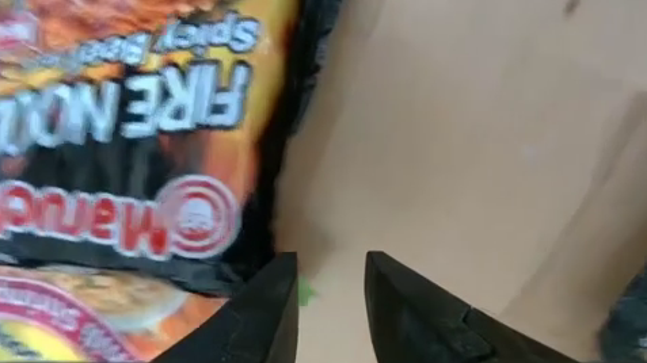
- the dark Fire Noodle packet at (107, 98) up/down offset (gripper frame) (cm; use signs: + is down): -3.9
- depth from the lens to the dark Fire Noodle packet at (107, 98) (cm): 12.5
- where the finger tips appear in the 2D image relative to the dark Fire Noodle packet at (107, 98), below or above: below
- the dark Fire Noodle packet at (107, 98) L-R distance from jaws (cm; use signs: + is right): -6.5
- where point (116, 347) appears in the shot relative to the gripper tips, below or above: below
